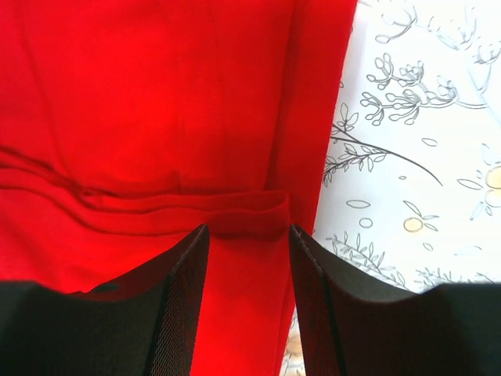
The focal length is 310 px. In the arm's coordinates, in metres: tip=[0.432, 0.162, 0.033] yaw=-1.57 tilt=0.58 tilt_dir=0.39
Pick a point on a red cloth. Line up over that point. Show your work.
Red cloth: pixel (159, 117)
Spot straight below the gripper: (254, 218)
Offset right in the image ≈ -0.051 m
Offset up in the image ≈ 0.051 m
Image right, in the arm's axes = (cos(yaw), sin(yaw)) = (cos(-1.57), sin(-1.57)) = (0.001, -1.000)
Image up, in the arm's axes = (-sin(yaw), cos(yaw)) = (1.000, 0.001)
Move = offset right * image right + offset up * image up = -0.051 * (0.001, -1.000) + 0.051 * (1.000, 0.001) = (0.051, 0.051) m
Target = tip + move = (0.432, 0.162) + (0.051, 0.051) = (0.483, 0.213) m
Length of the move = sqrt(0.051^2 + 0.051^2) = 0.072 m
Lined up to begin with (within 0.02 m)? 0.072 >= 0.02, so no
